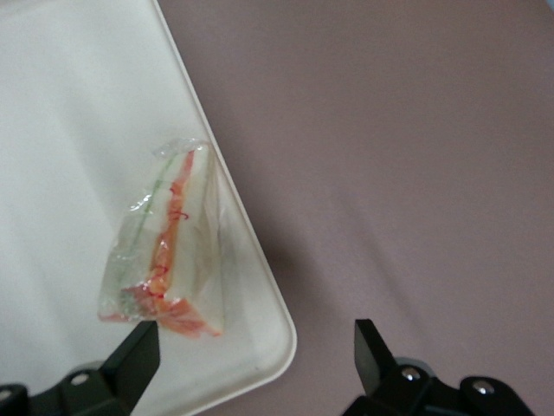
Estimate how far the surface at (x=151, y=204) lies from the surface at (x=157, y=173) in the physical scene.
About 6.2 centimetres.

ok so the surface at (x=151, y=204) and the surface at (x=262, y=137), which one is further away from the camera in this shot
The surface at (x=262, y=137), I'd say.

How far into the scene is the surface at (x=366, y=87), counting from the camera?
About 28.4 centimetres.

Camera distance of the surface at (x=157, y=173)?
Estimated at 27.3 centimetres.

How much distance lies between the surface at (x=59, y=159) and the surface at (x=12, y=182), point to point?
approx 4.3 centimetres

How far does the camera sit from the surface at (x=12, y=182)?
Its depth is about 27.5 centimetres.

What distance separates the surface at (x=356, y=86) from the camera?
28.4 centimetres, roughly.

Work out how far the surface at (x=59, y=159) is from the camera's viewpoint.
It's 27.6 centimetres away.

